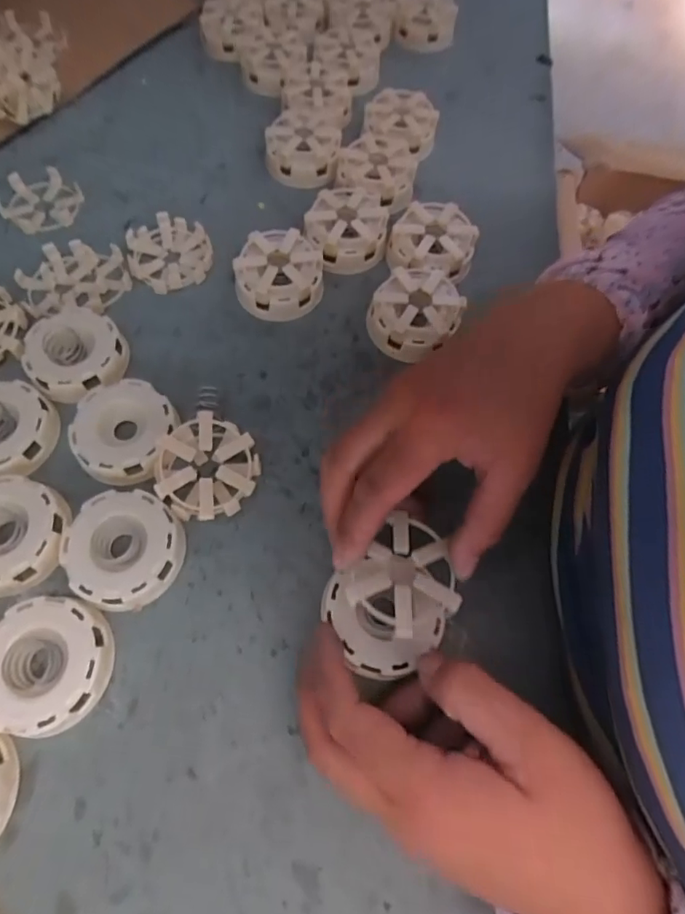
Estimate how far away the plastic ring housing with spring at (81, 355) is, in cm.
36.5
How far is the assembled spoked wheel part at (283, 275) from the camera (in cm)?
39.9
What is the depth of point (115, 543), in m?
0.301
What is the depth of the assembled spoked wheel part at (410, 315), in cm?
38.7
